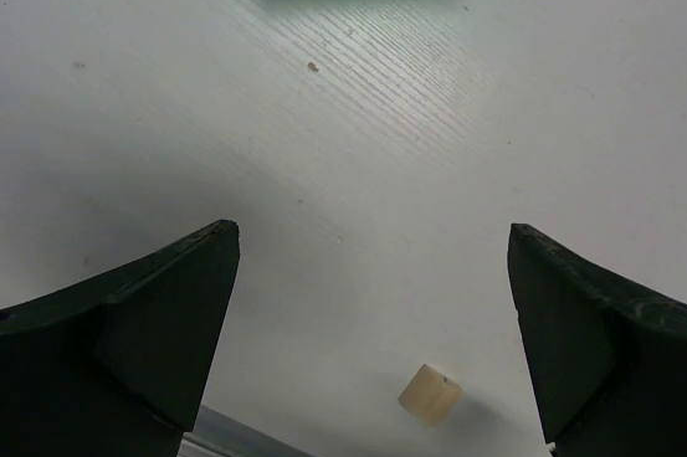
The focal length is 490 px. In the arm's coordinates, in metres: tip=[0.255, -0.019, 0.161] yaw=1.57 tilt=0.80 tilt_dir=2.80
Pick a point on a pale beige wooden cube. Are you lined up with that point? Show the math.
Pale beige wooden cube: at (431, 394)
Spot straight below the gripper: (299, 173)
Gap right in the image ≈ 0.086 m
Gap up in the image ≈ -0.158 m
Image right, in the arm's axes = (cos(yaw), sin(yaw)) = (cos(1.57), sin(1.57)) = (0.001, 1.000)
Image up, in the arm's axes = (-sin(yaw), cos(yaw)) = (-1.000, 0.001)
Move = gap right × image right + gap up × image up = 0.086 × (0.001, 1.000) + (-0.158) × (-1.000, 0.001) = (0.158, 0.086) m
Goal = tip + move = (0.255, -0.019) + (0.158, 0.086) = (0.413, 0.067) m
Distance to move = √(0.158² + 0.086²) = 0.180 m
Lined up (within 0.02 m)? 0.180 ≥ 0.02, so no
